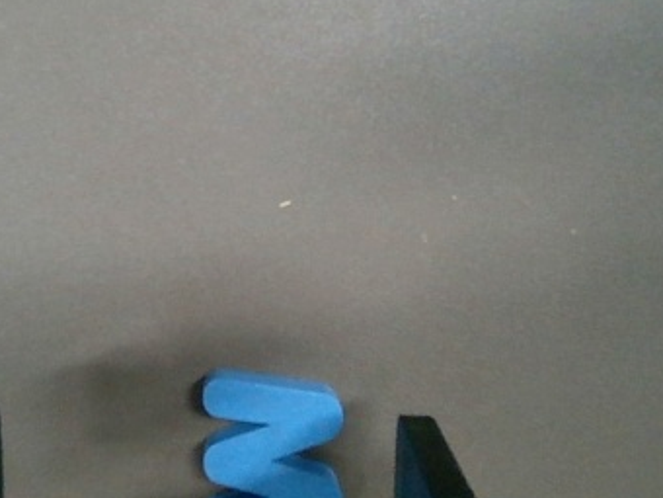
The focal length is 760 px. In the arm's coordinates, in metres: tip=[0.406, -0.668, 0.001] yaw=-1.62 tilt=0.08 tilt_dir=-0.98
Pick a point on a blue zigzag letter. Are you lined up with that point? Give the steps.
Blue zigzag letter: pixel (281, 491)
Going straight down, the gripper lands at: (198, 453)
Offset right in the image ≈ 0.018 m
Offset up in the image ≈ -0.009 m
Image right, in the arm's axes = (cos(yaw), sin(yaw)) = (cos(-1.62), sin(-1.62)) = (-0.049, -0.999)
Image up, in the arm's axes = (-sin(yaw), cos(yaw)) = (0.999, -0.049)
Move = offset right * image right + offset up * image up = 0.018 * (-0.049, -0.999) + (-0.009) * (0.999, -0.049) = (-0.010, -0.018) m
New position = tip + move = (0.406, -0.668) + (-0.010, -0.018) = (0.396, -0.686) m
Distance to move = sqrt((-0.010)^2 + (-0.018)^2) = 0.021 m
Lined up (within 0.02 m)? 0.021 >= 0.02, so no
